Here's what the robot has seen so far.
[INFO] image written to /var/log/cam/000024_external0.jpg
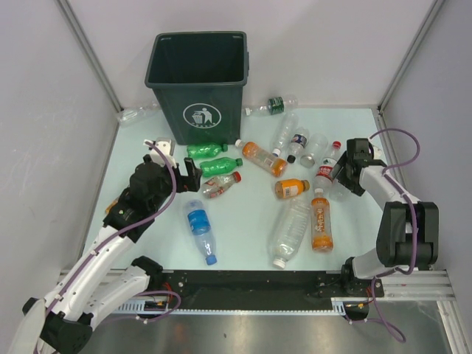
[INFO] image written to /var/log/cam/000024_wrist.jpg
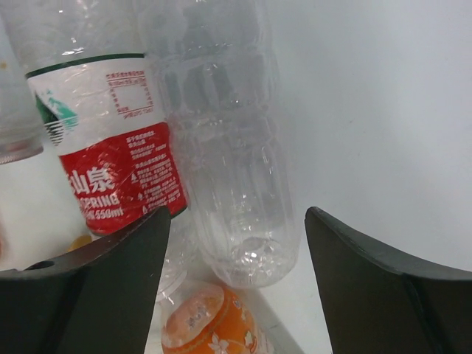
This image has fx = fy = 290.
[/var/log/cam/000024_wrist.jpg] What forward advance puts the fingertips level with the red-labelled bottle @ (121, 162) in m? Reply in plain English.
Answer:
Measured along the approach axis, the fingertips are short of the red-labelled bottle @ (121, 162) by 0.016 meters.
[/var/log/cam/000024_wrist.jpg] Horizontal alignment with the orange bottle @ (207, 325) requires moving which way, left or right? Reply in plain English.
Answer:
With respect to the fingers, the orange bottle @ (207, 325) is located on the left.
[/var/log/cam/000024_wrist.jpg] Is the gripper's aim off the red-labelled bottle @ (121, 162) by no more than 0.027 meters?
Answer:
No.
